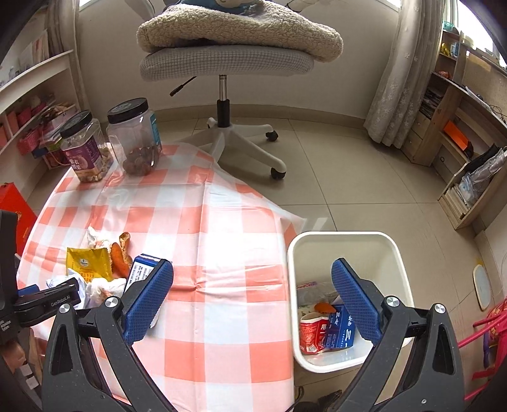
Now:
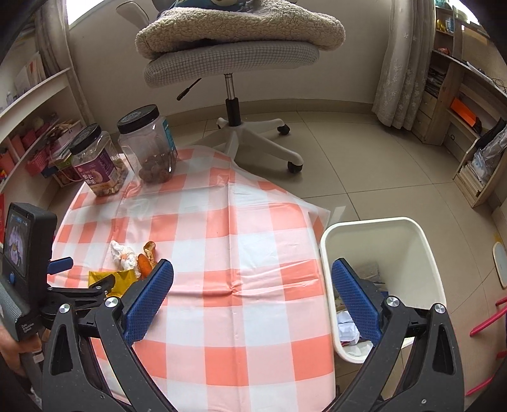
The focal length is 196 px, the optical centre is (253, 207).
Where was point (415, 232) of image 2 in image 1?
[389, 248]
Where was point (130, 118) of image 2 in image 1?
[120, 109]
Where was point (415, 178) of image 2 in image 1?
[399, 196]
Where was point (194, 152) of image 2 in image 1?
[178, 149]
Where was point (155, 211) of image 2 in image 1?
[133, 202]
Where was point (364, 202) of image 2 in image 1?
[344, 214]
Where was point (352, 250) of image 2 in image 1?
[323, 260]
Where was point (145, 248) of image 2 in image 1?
[120, 237]
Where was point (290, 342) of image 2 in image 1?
[248, 344]
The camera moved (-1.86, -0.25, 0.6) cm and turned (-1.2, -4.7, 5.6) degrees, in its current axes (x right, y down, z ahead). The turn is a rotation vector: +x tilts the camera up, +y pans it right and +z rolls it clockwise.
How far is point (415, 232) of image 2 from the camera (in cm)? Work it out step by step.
Same point in image 1: (389, 248)
Lens distortion: too large to triangulate
Depth by eye ≈ 28.2 cm
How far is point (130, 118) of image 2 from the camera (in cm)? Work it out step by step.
Same point in image 1: (120, 109)
Lens distortion: too large to triangulate
Depth by eye ≈ 30.9 cm
